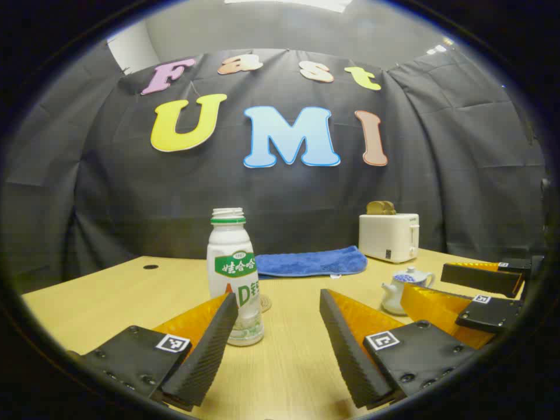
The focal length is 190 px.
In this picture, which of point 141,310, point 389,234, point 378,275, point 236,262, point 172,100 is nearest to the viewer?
point 236,262

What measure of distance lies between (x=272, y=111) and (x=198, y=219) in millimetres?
548

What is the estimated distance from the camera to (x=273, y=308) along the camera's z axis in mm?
288

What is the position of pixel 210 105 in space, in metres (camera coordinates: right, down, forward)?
(-0.286, -0.505, 0.634)

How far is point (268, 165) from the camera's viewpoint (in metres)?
0.630

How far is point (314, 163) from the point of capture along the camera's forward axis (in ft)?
2.084

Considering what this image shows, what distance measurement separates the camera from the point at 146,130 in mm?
620

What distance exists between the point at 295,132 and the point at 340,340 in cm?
69.6

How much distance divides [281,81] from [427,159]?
799 mm

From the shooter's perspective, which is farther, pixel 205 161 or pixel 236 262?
pixel 205 161

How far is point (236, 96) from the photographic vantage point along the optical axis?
63.9 centimetres

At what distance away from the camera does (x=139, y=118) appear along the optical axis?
613mm

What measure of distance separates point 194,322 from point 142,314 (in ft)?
0.879

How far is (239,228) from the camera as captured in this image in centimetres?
19.4

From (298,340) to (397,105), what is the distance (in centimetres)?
112.8

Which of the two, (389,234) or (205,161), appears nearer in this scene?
(389,234)

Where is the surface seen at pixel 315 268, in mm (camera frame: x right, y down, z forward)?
(93, 170, 451)

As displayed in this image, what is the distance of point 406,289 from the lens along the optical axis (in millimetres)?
113

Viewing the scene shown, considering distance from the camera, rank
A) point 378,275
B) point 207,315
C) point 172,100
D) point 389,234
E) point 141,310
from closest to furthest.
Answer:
point 207,315 < point 141,310 < point 378,275 < point 389,234 < point 172,100

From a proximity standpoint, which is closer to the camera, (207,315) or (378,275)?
(207,315)

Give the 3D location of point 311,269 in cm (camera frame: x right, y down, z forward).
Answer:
(8.1, 17.3, 45.1)

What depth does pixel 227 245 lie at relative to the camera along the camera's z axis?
178 mm

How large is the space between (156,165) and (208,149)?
0.797 ft
